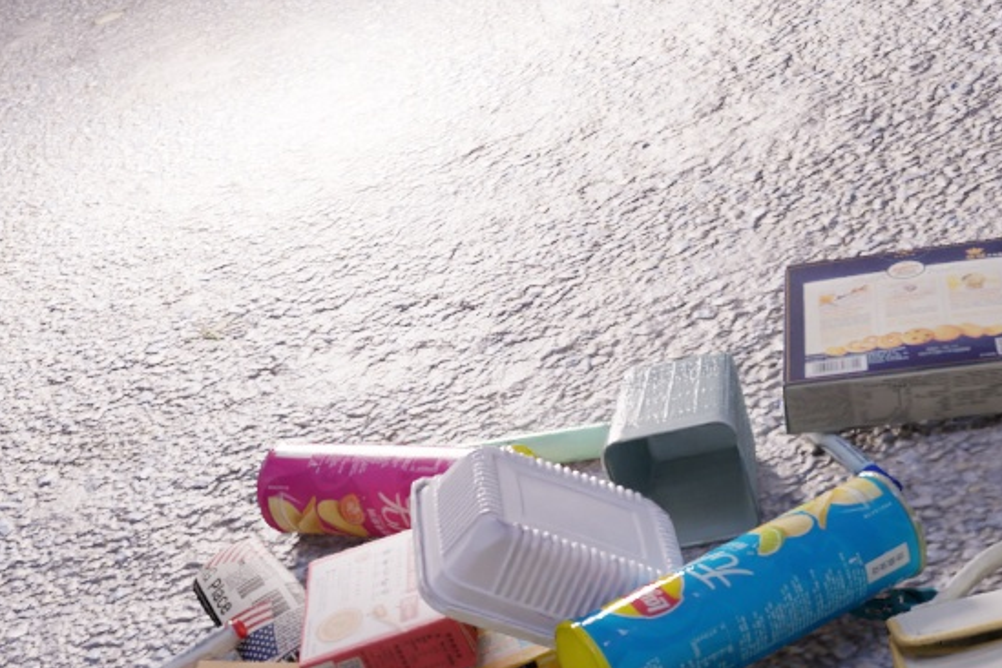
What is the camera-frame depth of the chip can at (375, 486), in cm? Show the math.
Opposite edges: (265, 456), (459, 459)
True span parallel to the image plane ~ 13.8 cm
Apparent span = sqrt((459 - 265)**2 + (459 - 456)**2) = 194 px
Focal length ~ 1670 px
Distance = focal length * true span / apparent span = 1670 * 13.8 / 194 = 118.8 cm
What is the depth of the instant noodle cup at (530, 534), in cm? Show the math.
Opposite edges: (413, 484), (675, 571)
True span parallel to the image plane ~ 16.5 cm
Apparent span = sqrt((675 - 413)**2 + (571 - 484)**2) = 276 px
Distance = focal length * true span / apparent span = 1670 * 16.5 / 276 = 99.8 cm
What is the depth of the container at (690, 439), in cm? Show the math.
Opposite edges: (687, 356), (685, 549)
True span parallel to the image plane ~ 12.9 cm
Apparent span = sqrt((687 - 685)**2 + (549 - 356)**2) = 193 px
Distance = focal length * true span / apparent span = 1670 * 12.9 / 193 = 111.6 cm
